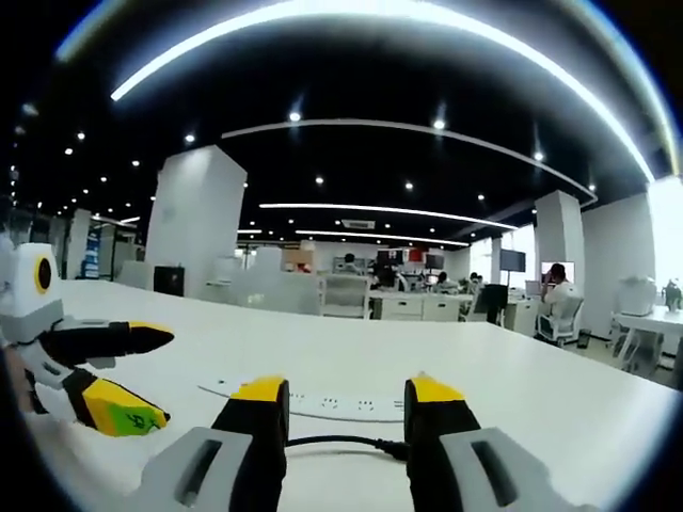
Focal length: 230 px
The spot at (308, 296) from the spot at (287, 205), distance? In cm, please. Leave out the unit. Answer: 401.4
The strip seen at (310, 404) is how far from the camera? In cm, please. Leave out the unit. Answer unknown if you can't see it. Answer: 23.8
